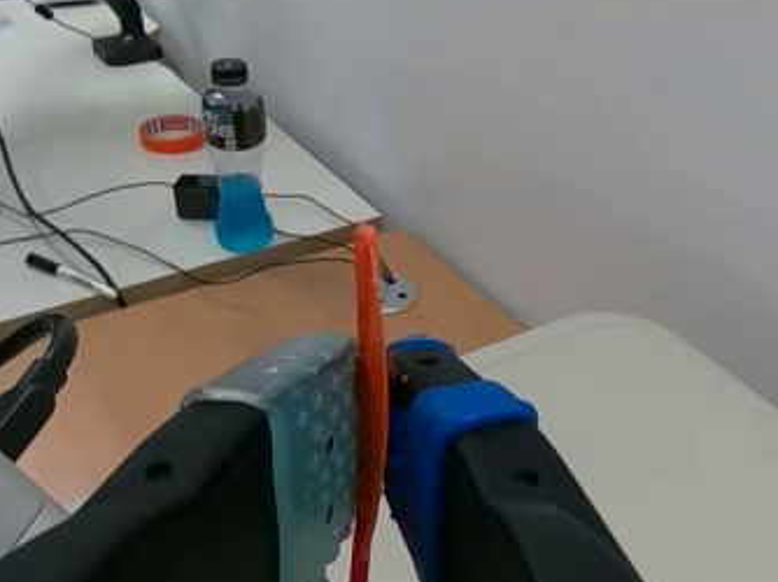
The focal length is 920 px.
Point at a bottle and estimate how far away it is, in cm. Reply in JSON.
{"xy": [236, 117], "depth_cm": 98.3}
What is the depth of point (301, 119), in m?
1.30
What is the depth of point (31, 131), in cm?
129.7
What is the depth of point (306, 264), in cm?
108.8
